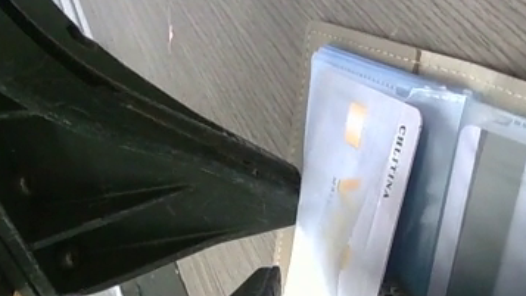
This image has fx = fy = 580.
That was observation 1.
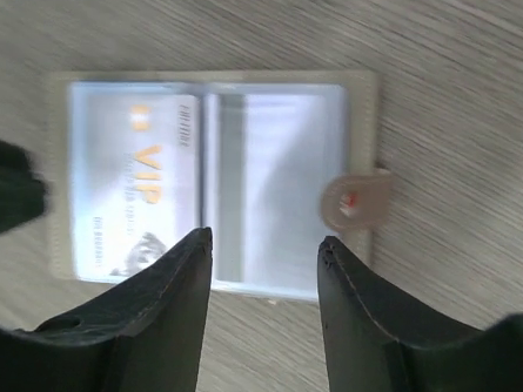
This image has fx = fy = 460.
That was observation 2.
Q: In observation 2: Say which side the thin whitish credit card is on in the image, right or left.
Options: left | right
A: left
